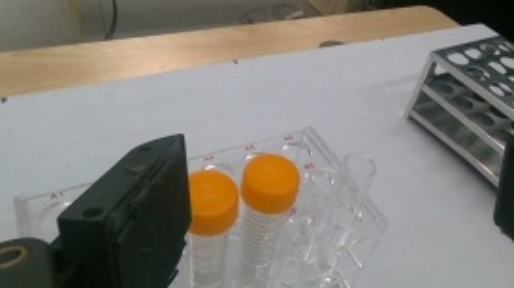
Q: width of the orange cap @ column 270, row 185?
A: Approximately 2.0 centimetres
